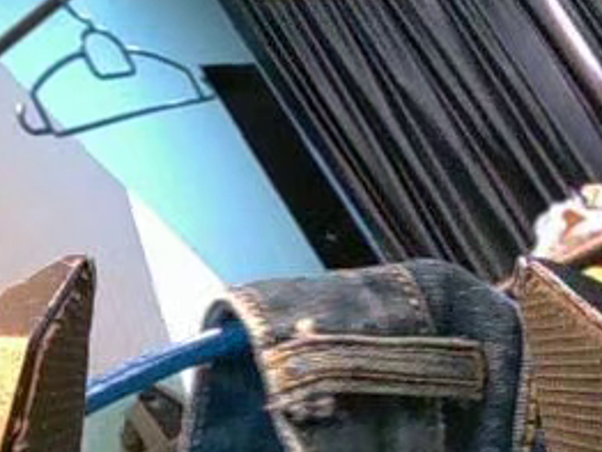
<question>hey which is further back, the spot at (380, 437) or the spot at (42, 427)</question>
<answer>The spot at (380, 437)</answer>
<question>What's the depth of the spot at (297, 294) in this frame?</question>
<answer>7.7 in</answer>
<question>depth from camera for the spot at (329, 313)</question>
<answer>7.5 in</answer>
<question>What distance separates the spot at (311, 372) from the camera?</question>
<answer>7.1 in</answer>
<question>What's the depth of the spot at (313, 423) in this frame?</question>
<answer>7.0 in</answer>
<question>Not the pixel distance, the real one: how far is the spot at (437, 434) from the spot at (311, 372)?</question>
<answer>1.2 in</answer>
<question>Report the depth value at the spot at (437, 434).</question>
<answer>7.5 in</answer>
